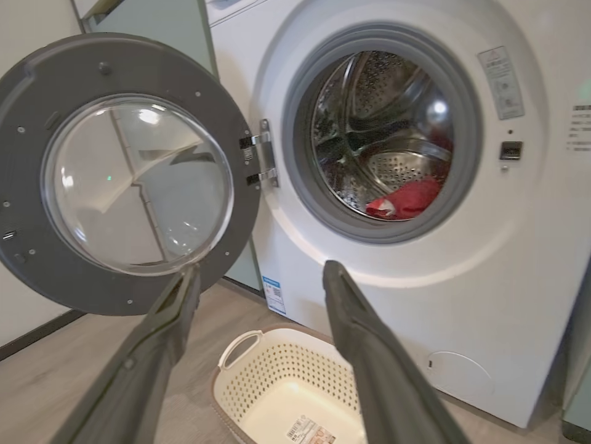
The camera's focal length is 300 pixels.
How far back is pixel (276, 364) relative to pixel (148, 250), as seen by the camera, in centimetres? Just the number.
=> 15.4
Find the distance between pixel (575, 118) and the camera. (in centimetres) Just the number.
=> 32.4
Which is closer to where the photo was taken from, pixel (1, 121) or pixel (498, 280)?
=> pixel (1, 121)
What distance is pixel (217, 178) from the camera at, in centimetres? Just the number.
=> 54.6
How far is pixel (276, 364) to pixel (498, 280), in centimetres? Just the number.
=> 44.9
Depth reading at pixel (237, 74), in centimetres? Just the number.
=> 56.1
